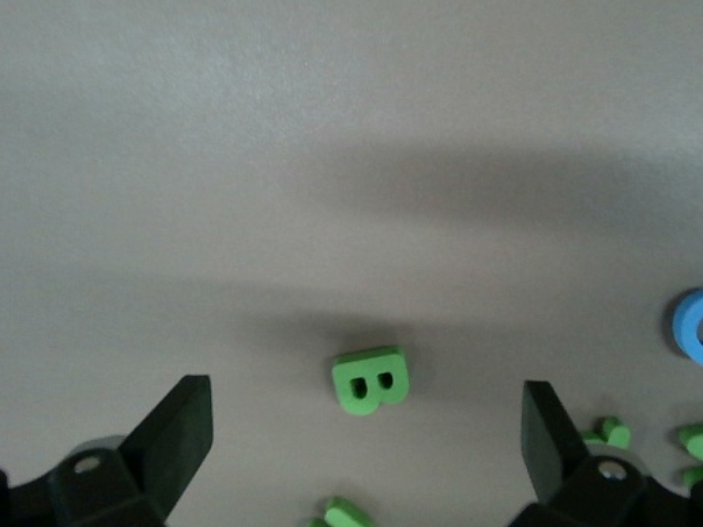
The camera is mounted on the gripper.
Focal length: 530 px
### Along the approach vector, what's the offset from the TCP to the small green letter near x=371, y=377? Round it. Reply in plain English.
6 centimeters in the pointing direction.

